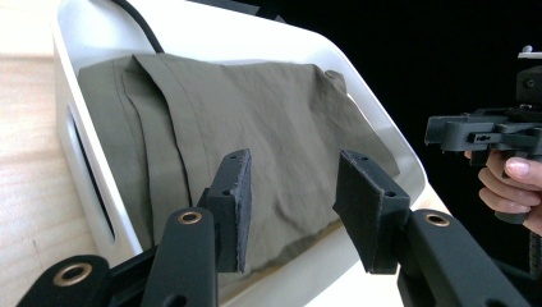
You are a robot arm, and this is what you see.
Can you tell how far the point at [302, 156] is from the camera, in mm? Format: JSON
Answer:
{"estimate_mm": 243}
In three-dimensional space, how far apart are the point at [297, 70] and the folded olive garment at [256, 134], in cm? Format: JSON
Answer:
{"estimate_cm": 9.9}
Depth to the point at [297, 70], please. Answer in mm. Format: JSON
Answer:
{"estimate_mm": 281}
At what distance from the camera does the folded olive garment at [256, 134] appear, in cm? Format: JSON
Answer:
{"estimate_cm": 22.2}
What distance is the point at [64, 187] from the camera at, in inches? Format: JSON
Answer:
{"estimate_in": 7.0}
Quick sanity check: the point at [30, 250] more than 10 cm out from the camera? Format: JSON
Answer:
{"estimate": true}
